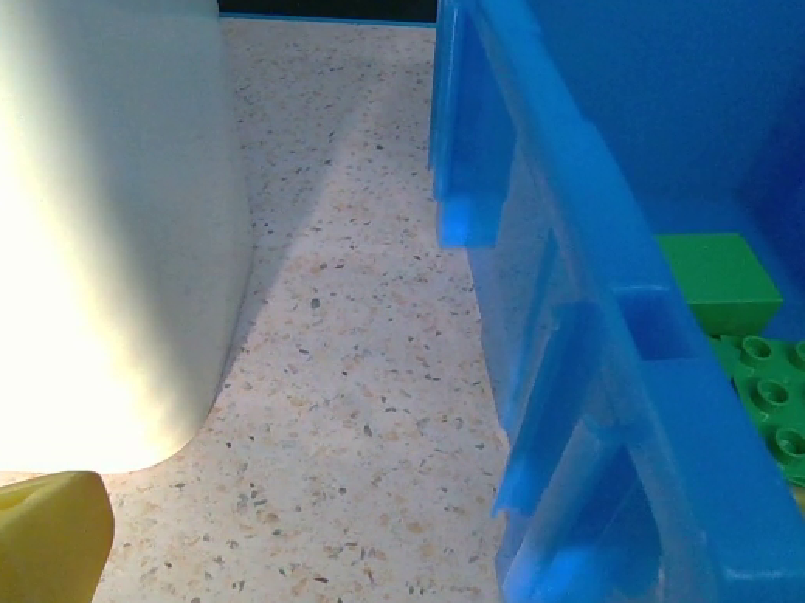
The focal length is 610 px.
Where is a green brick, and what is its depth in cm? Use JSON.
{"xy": [731, 295], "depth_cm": 18.7}
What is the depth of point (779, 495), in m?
0.061
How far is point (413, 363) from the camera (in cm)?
20.9
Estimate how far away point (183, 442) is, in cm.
18.5
